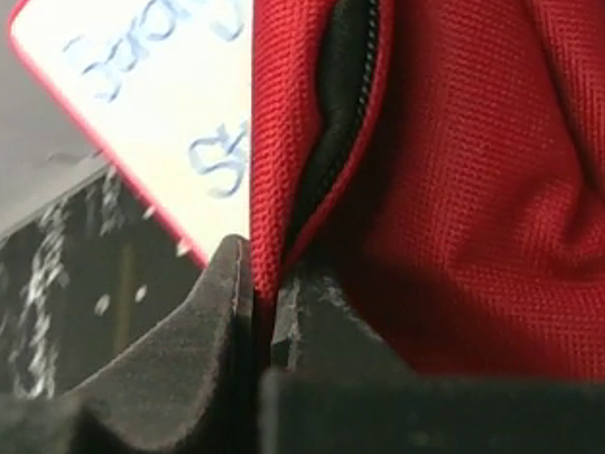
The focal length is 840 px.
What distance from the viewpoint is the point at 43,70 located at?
2.122 feet

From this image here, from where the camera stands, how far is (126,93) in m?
0.630

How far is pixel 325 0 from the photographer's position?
12.3 cm

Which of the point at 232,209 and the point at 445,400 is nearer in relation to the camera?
the point at 445,400

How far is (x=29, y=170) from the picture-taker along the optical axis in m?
0.945

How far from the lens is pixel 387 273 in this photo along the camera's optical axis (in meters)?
0.134

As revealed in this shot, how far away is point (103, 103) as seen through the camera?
2.106 feet

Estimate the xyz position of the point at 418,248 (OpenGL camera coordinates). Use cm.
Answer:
(1.8, -0.3, -13.2)

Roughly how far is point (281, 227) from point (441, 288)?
29mm

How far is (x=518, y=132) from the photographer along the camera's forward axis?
130 mm

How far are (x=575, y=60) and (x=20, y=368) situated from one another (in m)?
0.871

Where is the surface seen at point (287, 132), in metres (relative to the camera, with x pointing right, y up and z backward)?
(-0.002, 0.014, -0.122)

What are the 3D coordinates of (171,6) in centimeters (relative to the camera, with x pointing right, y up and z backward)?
(-9.3, 15.7, -58.7)

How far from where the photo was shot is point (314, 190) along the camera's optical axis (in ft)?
0.405

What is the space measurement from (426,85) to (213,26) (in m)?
0.476

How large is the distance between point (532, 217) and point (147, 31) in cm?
51.2

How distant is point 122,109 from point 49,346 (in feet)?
1.154

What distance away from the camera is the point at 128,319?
0.786m

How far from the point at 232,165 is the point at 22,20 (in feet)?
0.648
